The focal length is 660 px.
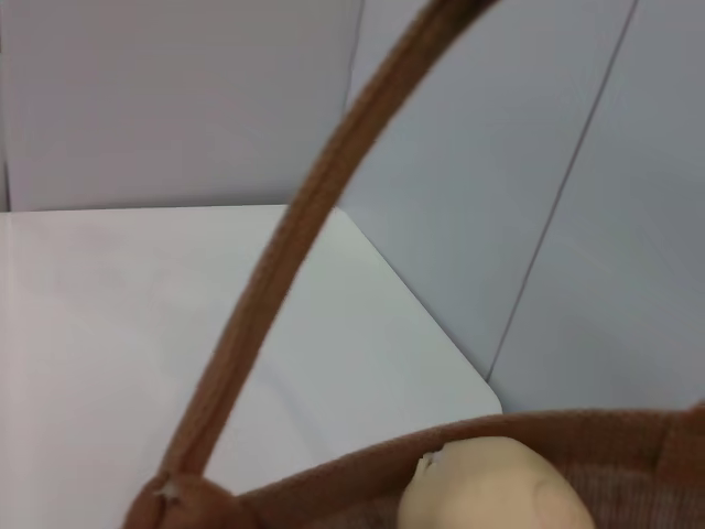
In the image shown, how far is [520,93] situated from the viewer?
0.562m

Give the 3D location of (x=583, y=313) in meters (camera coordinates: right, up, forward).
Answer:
(0.174, -0.037, 0.524)

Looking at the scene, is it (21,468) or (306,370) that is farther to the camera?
(306,370)

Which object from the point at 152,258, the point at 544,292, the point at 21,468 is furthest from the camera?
the point at 152,258

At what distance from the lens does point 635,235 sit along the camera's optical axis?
1.551ft

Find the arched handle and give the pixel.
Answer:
(299, 231)

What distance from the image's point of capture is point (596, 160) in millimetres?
499

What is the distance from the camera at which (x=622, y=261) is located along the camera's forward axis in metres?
0.484

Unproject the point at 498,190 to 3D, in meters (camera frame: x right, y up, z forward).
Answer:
(0.124, 0.068, 0.596)

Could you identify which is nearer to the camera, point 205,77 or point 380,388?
point 380,388

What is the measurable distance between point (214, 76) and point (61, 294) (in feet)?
0.940

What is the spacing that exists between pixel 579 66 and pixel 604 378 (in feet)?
0.774

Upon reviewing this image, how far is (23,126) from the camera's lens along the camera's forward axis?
0.671m

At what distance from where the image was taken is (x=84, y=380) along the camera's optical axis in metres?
0.532

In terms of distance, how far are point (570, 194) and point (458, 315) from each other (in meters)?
0.187

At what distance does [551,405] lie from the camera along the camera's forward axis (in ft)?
1.854

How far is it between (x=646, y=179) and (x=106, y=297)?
47.1 centimetres

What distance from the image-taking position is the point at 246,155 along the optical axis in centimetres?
81.3

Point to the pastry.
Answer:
[497, 490]
